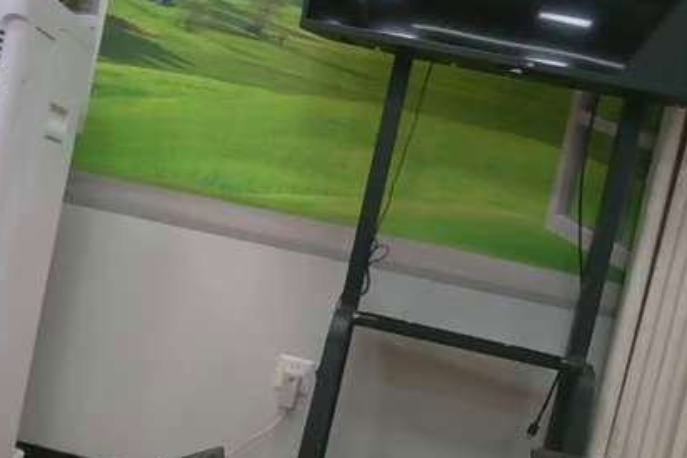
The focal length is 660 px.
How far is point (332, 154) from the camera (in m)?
1.587
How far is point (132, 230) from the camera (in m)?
1.629
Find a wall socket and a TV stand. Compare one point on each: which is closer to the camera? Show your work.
Wall socket: at (294, 373), depth ≈ 160.4 cm
TV stand: at (572, 413), depth ≈ 132.0 cm
Depths: 132.0 < 160.4
Closer to the camera: TV stand
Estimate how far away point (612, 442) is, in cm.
145.0
